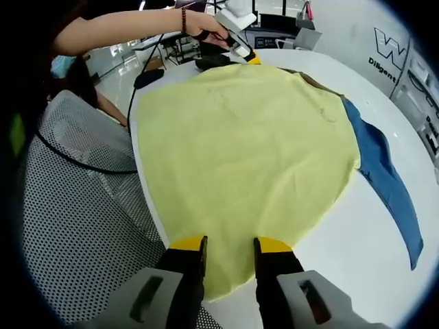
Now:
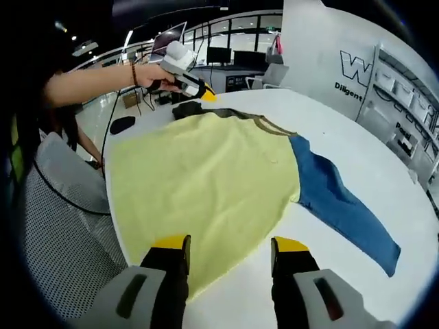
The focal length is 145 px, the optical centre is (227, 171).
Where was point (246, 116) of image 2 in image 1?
[291, 71]
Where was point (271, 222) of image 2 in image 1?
[337, 187]
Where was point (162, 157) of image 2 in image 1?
[203, 104]
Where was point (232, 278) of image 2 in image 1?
[298, 254]
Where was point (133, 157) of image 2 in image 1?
[165, 107]
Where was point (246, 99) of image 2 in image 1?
[285, 57]
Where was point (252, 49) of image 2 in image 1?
[280, 13]
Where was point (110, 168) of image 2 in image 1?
[136, 122]
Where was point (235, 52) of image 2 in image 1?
[262, 15]
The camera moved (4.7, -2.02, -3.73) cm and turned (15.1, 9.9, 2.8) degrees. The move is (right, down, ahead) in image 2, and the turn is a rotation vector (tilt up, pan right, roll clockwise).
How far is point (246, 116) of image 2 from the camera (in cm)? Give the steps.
Match in image 1: (291, 71)
Lens distortion: too large to triangulate
Depth by eye ≈ 40.7 cm
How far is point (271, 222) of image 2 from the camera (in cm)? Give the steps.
Match in image 1: (337, 187)
Lens distortion: too large to triangulate
Depth by eye ≈ 18.4 cm
